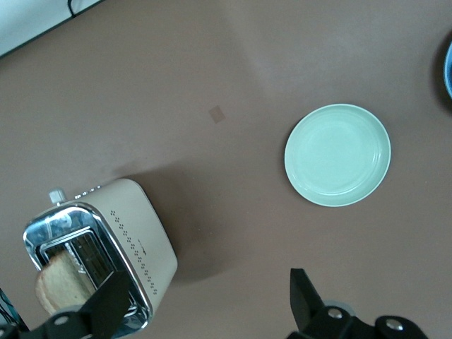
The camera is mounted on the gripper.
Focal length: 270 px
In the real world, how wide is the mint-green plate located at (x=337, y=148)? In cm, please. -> Roughly 19.8 cm.
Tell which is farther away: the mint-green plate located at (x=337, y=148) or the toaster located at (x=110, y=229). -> That's the mint-green plate.
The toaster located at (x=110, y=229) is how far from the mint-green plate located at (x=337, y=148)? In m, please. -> Just about 0.435 m.
